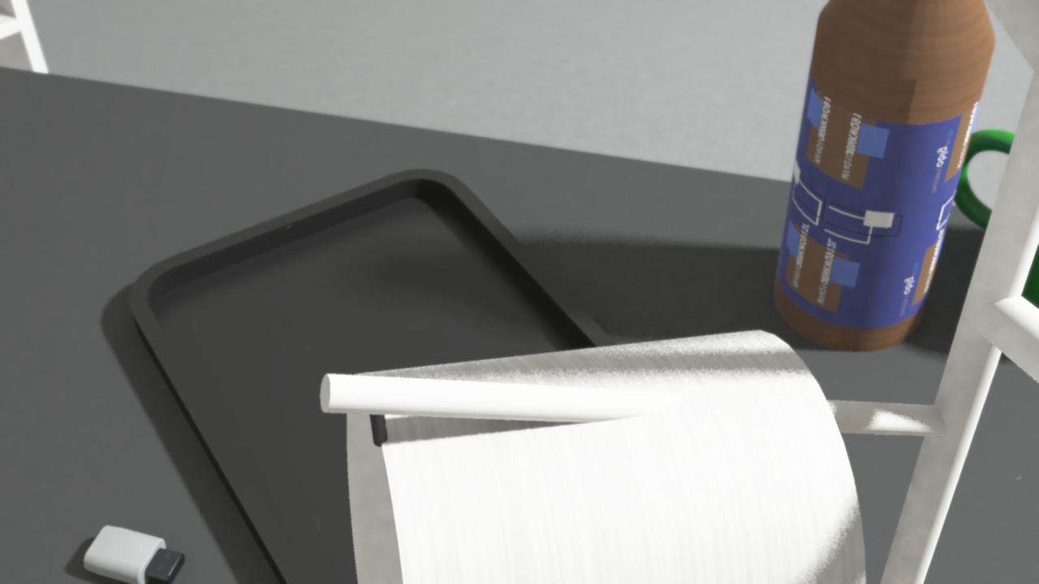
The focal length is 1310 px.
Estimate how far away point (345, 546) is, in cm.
50.8
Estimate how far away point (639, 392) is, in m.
0.24
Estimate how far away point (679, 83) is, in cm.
235.4
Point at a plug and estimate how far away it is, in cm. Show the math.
Pixel: (132, 557)
Opposite edges: (91, 545), (178, 570)
Size in the image = √((178 − 91)² + (570 − 545)²) = 91 px
True size ≈ 3.6 cm
Depth = focal length × true size ÷ size in the image = 1310 × 3.6 ÷ 91 = 51.8 cm
